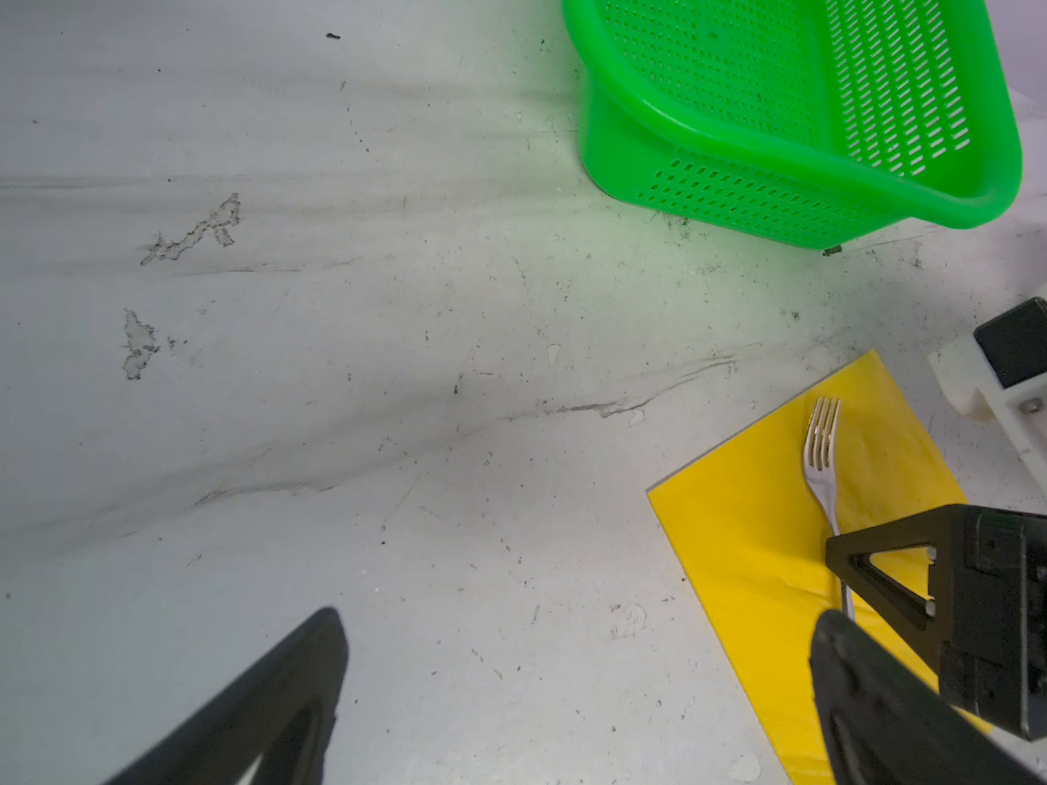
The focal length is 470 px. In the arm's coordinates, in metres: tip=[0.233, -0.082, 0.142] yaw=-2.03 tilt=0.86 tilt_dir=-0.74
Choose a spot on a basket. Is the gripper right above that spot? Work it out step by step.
Basket: pixel (759, 194)
Spot straight below the gripper: (492, 595)
Error right in the picture ≈ 0.123 m
Error up in the picture ≈ 0.187 m
Picture right, in the arm's axes = (cos(yaw), sin(yaw)) = (cos(-2.03), sin(-2.03)) = (-0.443, -0.896)
Picture up, in the arm's axes = (-sin(yaw), cos(yaw)) = (0.896, -0.443)
Move = error right × picture right + error up × picture up = 0.123 × (-0.443, -0.896) + 0.187 × (0.896, -0.443) = (0.113, -0.193) m
Goal = tip + move = (0.233, -0.082) + (0.113, -0.193) = (0.346, -0.275) m
Length of the move = √(0.113² + (-0.193)²) = 0.224 m
Lined up (within 0.02 m)? 0.224 ≥ 0.02, so no
